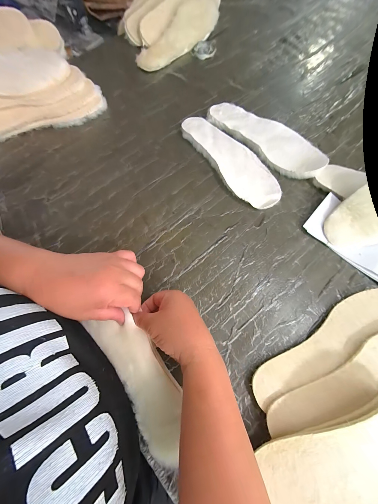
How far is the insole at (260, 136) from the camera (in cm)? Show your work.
Edges: (219, 103), (315, 175)
Real size ~ 25.7 cm
Size in the image = sqrt((315 - 219)**2 + (175 - 103)**2) = 120 px
Focal length ~ 200 px
Distance = focal length * real size / size in the image = 200 * 25.7 / 120 = 42.8 cm
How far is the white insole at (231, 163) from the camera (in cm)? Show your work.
Edges: (193, 117), (272, 207)
Real size ~ 24.7 cm
Size in the image = sqrt((272 - 193)**2 + (207 - 117)**2) = 120 px
Distance = focal length * real size / size in the image = 200 * 24.7 / 120 = 41.2 cm
